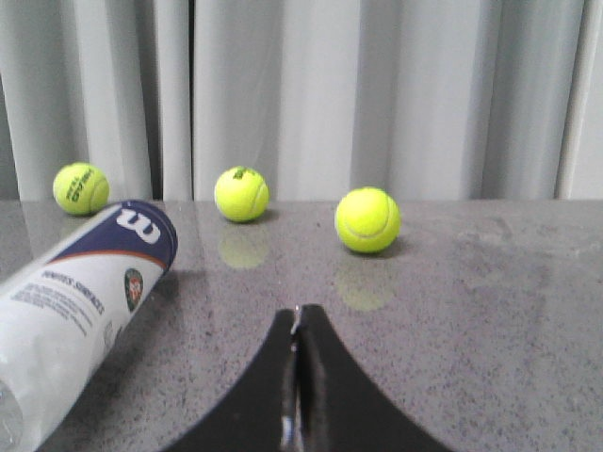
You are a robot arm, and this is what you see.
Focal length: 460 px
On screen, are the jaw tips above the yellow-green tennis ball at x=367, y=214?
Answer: no
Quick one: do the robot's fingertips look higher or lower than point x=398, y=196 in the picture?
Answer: lower
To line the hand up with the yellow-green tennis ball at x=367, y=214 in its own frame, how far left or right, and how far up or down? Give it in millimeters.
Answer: right 62 mm, down 86 mm
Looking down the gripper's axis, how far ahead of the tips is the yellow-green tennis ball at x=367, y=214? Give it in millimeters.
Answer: 325 mm
